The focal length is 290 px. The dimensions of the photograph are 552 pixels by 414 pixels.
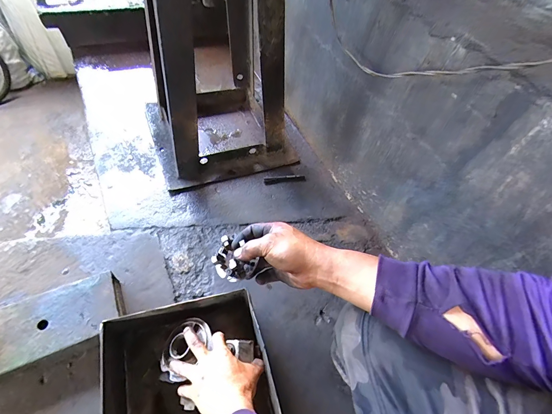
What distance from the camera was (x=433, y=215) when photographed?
62.0cm

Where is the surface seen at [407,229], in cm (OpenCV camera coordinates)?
(32.3, 5.4, 70.0)

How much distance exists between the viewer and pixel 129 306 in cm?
63.9

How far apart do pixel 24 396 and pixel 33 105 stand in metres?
2.255

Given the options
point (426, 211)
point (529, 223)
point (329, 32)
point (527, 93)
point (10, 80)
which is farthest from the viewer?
point (10, 80)

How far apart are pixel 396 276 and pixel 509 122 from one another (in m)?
0.324

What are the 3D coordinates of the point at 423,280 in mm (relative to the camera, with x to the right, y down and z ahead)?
(163, 81, 317)

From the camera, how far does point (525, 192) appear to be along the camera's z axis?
44.2cm

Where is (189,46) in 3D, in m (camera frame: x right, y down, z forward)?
(-0.186, -0.346, 0.616)

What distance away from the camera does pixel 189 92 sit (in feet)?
2.225

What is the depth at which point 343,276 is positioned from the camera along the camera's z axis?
34.7cm

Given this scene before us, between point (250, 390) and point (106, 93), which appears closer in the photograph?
point (250, 390)

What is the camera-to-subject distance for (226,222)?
2.609 feet

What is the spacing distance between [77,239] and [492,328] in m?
0.830

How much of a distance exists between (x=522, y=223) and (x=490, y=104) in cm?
19.9

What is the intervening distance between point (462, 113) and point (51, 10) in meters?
1.462

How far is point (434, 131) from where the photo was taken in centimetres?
55.8

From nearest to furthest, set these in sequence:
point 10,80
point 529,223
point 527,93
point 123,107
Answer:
point 527,93, point 529,223, point 123,107, point 10,80

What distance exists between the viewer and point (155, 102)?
1029 millimetres

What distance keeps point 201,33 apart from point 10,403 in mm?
1386

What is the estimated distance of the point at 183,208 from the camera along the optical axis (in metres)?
0.803

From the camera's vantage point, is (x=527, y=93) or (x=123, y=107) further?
(x=123, y=107)

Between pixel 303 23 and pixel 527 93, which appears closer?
pixel 527 93
